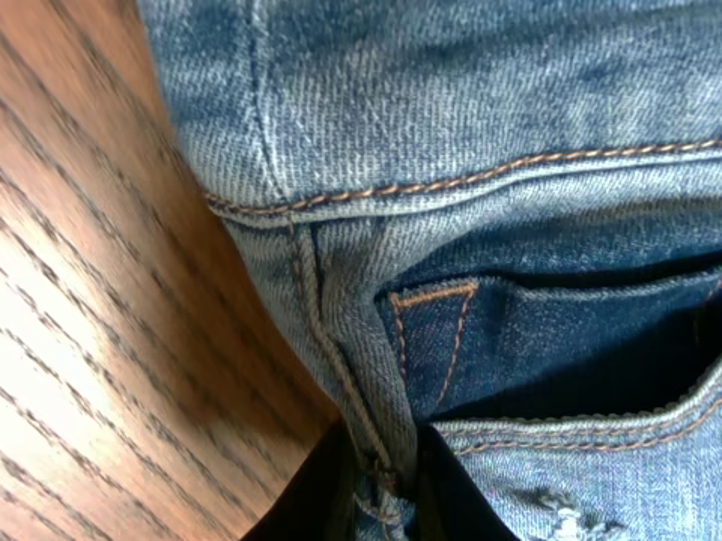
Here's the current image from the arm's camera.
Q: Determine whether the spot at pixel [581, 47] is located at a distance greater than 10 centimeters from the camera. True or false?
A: False.
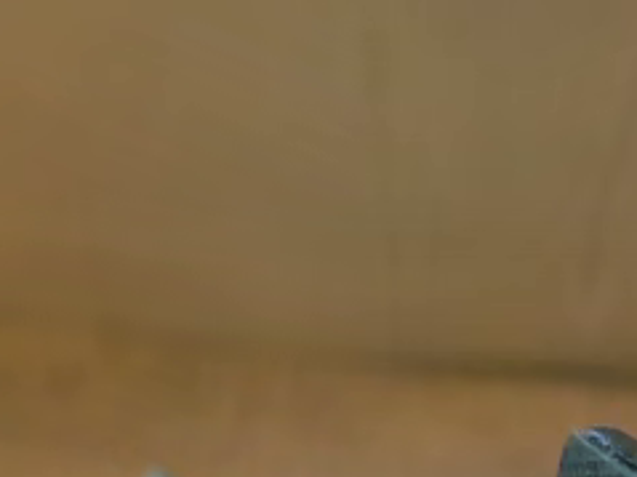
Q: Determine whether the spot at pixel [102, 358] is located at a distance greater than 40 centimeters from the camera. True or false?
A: True.
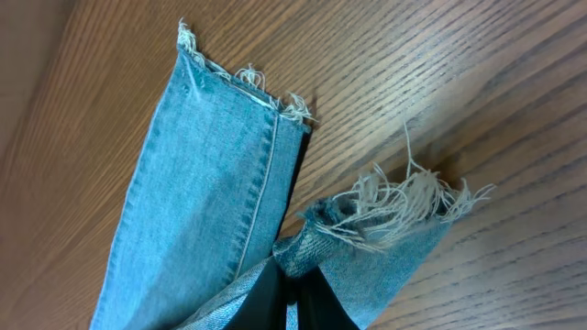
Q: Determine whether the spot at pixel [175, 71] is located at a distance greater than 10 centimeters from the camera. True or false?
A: True.
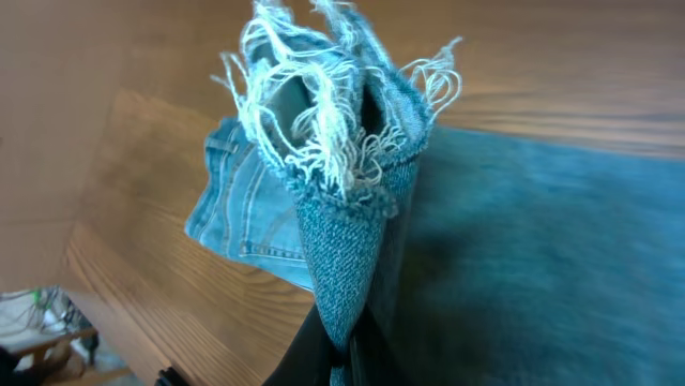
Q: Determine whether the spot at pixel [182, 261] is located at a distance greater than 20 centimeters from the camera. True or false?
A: True.
